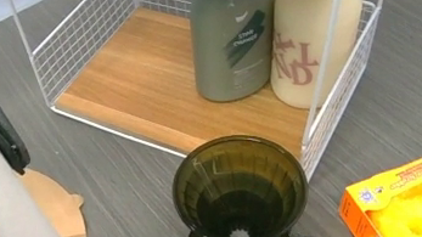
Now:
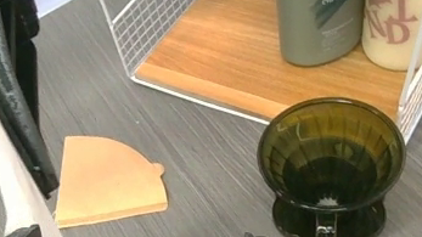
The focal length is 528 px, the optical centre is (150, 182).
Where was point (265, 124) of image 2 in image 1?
[182, 157]
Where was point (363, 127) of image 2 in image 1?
[270, 163]
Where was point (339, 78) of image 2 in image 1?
[250, 114]
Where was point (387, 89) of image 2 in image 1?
[293, 126]
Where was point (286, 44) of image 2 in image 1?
[201, 80]
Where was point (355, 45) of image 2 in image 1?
[264, 84]
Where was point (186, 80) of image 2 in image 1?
[106, 112]
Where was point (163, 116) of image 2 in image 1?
[83, 146]
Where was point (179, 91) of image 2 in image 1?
[98, 122]
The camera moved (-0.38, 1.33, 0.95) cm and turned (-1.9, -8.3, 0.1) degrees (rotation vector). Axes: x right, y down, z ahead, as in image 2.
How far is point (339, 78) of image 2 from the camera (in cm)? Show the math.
In image 1: (250, 114)
Lens distortion: small
Corrected for the turn = (250, 114) rotated by (1.9, 8.3, -0.1) degrees = (333, 93)
Parallax in y = 93 - 78 = 15 px
Pixels from centre = 93 - 182 = -89 px
Depth = (focal length × move down - pixels from centre × move ahead) / parallax = (528 × 1.33 - (-89) × 0.95) / 15 = (702.24 - (-84.55)) / 15 = 786.79 / 15 = 52.5 cm
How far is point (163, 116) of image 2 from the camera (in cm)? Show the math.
In image 1: (83, 146)
Lens distortion: small
Corrected for the turn = (83, 146) rotated by (1.9, 8.3, -0.1) degrees = (160, 129)
Parallax in y = 129 - 116 = 13 px
Pixels from centre = 129 - 182 = -53 px
Depth = (focal length × move down - pixels from centre × move ahead) / parallax = (528 × 1.33 - (-53) × 0.95) / 13 = (702.24 - (-50.35)) / 13 = 752.59 / 13 = 57.9 cm
